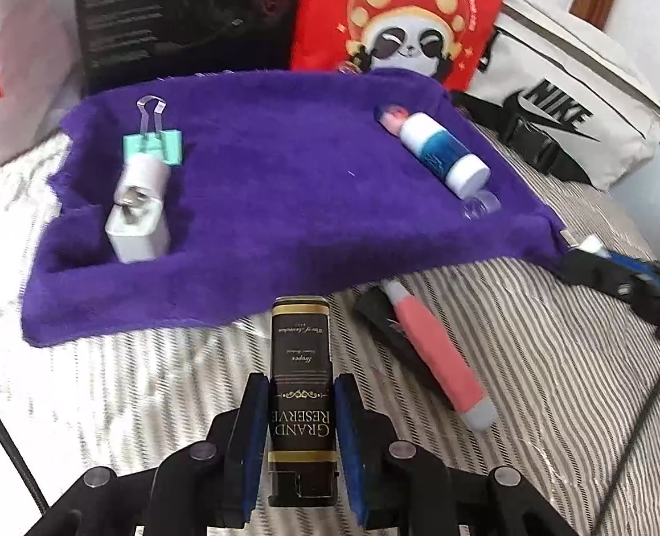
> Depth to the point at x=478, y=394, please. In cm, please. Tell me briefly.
Maybe 15.3 centimeters.
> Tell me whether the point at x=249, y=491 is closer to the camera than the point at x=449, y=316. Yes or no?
yes
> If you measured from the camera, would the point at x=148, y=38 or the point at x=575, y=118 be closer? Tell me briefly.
The point at x=148, y=38, it seems.
